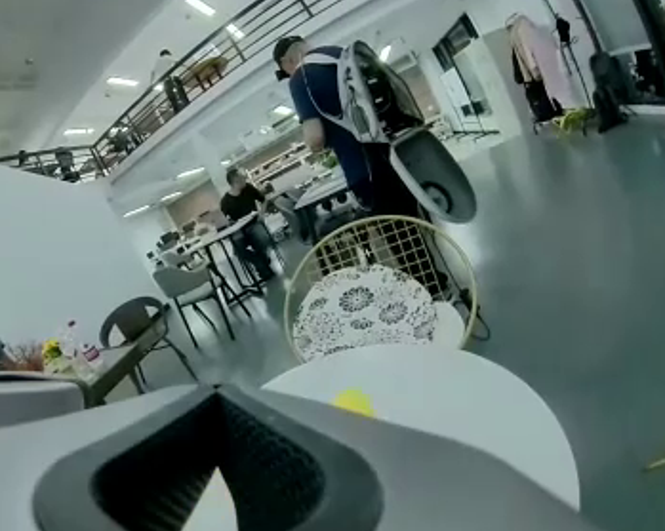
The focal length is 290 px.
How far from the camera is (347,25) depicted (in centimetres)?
368.8

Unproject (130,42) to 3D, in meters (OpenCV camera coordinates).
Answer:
(-3.223, -4.076, 3.401)

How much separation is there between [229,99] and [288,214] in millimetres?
3325

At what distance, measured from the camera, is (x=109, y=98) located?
13.214 ft

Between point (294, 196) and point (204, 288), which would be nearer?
point (204, 288)

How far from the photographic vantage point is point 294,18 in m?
3.65

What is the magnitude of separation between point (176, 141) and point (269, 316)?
13.035 feet

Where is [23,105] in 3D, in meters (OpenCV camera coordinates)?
(-5.621, -3.222, 2.908)

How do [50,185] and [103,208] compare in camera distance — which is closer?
[50,185]

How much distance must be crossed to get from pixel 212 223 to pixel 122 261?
1.53 m

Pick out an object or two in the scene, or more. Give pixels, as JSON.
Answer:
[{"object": "corn", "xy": [349, 400]}]

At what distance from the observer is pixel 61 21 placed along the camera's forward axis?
2262mm

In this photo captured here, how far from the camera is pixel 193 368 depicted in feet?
6.59

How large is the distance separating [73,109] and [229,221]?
192.77 inches

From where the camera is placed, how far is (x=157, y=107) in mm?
4315

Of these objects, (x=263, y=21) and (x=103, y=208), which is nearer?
(x=103, y=208)

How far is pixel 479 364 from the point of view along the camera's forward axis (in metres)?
0.41

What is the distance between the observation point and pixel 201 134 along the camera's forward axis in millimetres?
4418
